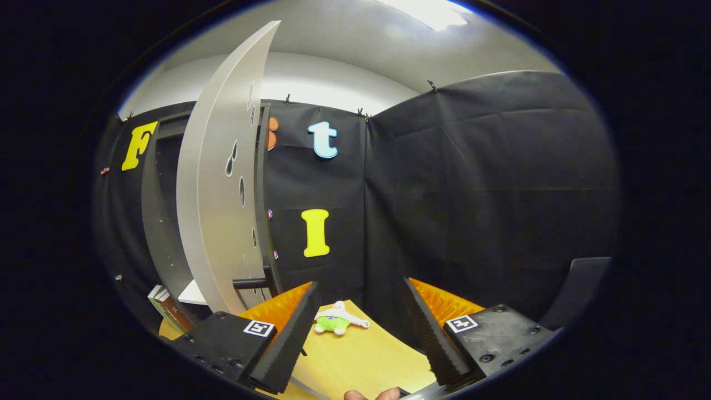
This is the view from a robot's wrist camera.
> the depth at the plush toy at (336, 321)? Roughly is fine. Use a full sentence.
The distance from the camera to the plush toy at (336, 321) is 0.61 m.
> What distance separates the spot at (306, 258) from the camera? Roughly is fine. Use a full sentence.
By my estimate, the spot at (306, 258) is 1.07 m from the camera.
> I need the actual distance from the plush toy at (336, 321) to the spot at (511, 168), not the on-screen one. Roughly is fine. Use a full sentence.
The distance separating the plush toy at (336, 321) and the spot at (511, 168) is roughly 0.92 m.
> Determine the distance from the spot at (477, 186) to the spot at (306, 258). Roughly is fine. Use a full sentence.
In the real scene, the spot at (477, 186) and the spot at (306, 258) are separated by 1.03 m, point to point.
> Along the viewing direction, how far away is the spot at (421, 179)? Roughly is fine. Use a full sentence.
From where the picture was taken, the spot at (421, 179) is about 0.85 m away.
